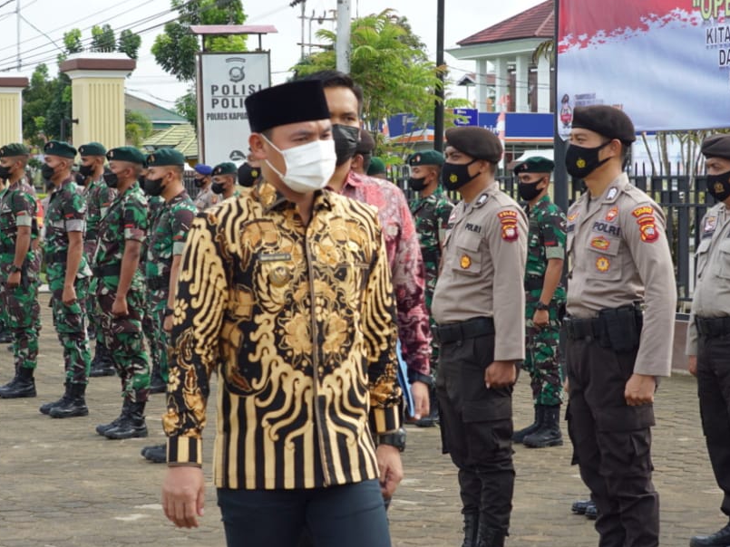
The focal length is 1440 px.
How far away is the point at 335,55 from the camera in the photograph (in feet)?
96.5

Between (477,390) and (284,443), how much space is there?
8.53 feet

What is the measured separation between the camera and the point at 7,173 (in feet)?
43.0

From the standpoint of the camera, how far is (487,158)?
21.7 ft

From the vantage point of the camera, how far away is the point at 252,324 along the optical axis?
3.86 meters

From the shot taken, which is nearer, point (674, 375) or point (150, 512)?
point (150, 512)

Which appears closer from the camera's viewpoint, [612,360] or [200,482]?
[200,482]

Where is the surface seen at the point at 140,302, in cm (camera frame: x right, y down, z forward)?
(-169, 22, 1087)

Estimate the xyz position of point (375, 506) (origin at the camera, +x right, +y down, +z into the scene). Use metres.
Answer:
(0.03, 0.63, 3.88)

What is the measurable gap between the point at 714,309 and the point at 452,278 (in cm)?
141

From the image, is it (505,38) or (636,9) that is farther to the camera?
(505,38)

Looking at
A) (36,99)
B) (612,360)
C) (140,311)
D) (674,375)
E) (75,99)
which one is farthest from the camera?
(36,99)

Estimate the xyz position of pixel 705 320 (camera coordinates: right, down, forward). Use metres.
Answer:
(1.69, 0.23, 7.17)

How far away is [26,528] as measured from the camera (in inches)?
302

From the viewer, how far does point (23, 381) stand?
1274 cm

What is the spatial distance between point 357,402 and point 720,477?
12.1 ft

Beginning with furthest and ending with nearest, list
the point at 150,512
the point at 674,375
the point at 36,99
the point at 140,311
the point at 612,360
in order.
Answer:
the point at 36,99
the point at 674,375
the point at 140,311
the point at 150,512
the point at 612,360

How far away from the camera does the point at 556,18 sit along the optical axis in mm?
15286

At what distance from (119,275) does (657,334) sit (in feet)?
19.7

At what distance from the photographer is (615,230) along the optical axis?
19.5 ft

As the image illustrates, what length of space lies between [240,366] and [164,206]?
22.6 feet

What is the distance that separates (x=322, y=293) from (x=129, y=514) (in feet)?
14.6

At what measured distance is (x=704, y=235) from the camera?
7.60 metres
